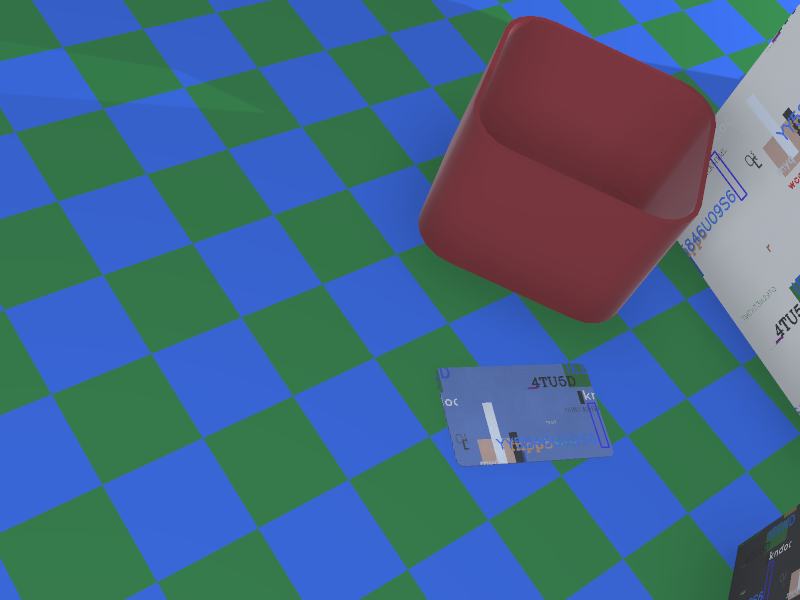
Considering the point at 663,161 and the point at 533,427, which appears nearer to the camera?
the point at 533,427

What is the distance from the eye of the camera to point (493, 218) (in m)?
0.533

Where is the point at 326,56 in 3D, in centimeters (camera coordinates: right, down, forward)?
(-4.4, -14.7, 63.1)

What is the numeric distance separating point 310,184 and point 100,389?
0.169 m

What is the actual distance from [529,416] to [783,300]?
0.162 m

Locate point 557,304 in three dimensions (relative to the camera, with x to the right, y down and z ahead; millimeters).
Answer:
(85, 2, 566)

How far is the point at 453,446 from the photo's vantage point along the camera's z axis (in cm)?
50.3

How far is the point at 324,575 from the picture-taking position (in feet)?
1.472

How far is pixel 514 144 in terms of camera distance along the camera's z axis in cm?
63.2

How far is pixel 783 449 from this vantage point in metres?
0.563

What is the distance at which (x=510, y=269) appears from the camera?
0.557 meters

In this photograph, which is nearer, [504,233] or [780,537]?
[780,537]

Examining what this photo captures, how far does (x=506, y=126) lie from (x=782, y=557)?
292 mm

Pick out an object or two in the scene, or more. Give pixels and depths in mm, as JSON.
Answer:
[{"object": "bin", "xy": [586, 139], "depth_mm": 616}]

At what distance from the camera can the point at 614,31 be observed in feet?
2.398

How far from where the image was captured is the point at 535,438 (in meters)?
0.519

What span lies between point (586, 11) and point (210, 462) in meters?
0.442
